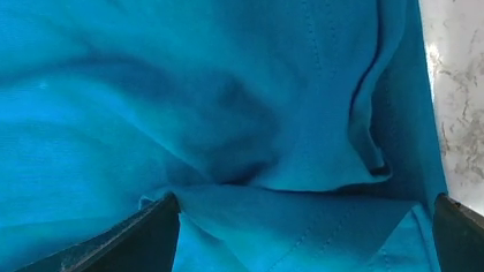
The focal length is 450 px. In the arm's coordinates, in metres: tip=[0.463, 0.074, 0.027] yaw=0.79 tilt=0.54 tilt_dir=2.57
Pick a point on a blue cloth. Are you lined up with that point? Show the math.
Blue cloth: pixel (201, 35)
Going straight down, the gripper lands at: (304, 209)
Error right in the image ≈ -0.032 m
Error up in the image ≈ 0.056 m
Image right, in the arm's axes = (cos(yaw), sin(yaw)) = (cos(0.79), sin(0.79)) = (0.704, 0.710)
Image up, in the arm's axes = (-sin(yaw), cos(yaw)) = (-0.710, 0.704)
Move = error right × image right + error up × image up = -0.032 × (0.704, 0.710) + 0.056 × (-0.710, 0.704) = (-0.062, 0.017) m
Target = tip + move = (0.463, 0.074) + (-0.062, 0.017) = (0.401, 0.091) m
Length of the move = √((-0.062)² + 0.017²) = 0.064 m
Lined up (within 0.02 m)? 0.064 ≥ 0.02, so no
